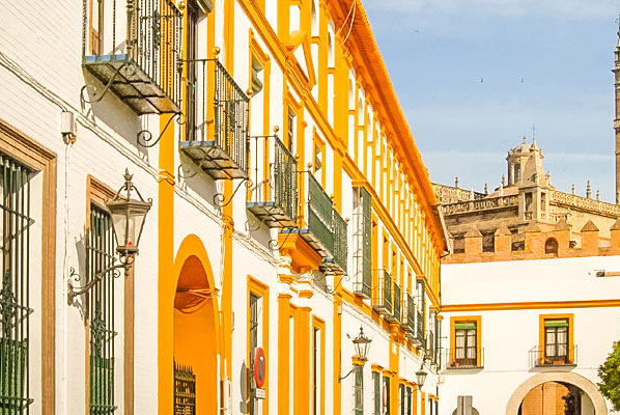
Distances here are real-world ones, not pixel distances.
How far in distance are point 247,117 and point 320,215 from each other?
22.6ft

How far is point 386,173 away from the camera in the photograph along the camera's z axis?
129 ft

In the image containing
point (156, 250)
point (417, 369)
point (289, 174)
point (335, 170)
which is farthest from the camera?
point (417, 369)

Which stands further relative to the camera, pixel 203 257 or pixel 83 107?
pixel 203 257

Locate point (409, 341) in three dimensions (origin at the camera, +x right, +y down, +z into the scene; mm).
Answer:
(2958, 4002, 45424)

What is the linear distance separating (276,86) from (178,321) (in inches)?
191

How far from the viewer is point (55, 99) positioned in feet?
37.1

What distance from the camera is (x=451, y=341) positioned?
61493mm

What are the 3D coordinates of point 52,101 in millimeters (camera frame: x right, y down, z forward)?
(-1901, -786, 11237)

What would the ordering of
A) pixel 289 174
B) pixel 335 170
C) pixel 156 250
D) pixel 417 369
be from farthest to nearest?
pixel 417 369 → pixel 335 170 → pixel 289 174 → pixel 156 250

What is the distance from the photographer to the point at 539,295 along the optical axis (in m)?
60.3

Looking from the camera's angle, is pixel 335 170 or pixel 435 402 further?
pixel 435 402

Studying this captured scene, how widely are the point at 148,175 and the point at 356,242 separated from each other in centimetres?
1771

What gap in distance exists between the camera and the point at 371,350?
3435 centimetres

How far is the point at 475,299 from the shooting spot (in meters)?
61.4

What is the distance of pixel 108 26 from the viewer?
40.7ft

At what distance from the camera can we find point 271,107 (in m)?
20.5

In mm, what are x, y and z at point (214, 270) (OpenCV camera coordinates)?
(-1062, 693, 16908)

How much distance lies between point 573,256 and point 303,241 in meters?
41.3

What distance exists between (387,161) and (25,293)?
2964 cm

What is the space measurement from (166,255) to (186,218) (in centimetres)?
121

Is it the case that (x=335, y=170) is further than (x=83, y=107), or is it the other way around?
(x=335, y=170)

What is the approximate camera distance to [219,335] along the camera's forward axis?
1722 cm
